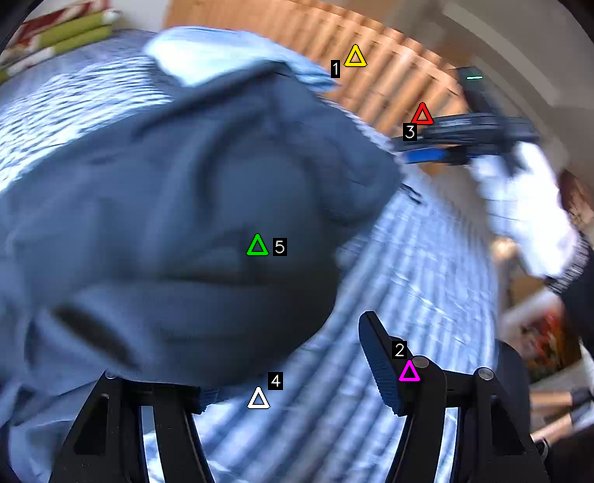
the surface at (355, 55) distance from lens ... 0.646 m
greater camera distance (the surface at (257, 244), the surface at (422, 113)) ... the surface at (422, 113)
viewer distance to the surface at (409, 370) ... 0.067 m
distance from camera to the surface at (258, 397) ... 0.139 m
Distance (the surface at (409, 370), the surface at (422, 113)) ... 0.868 m
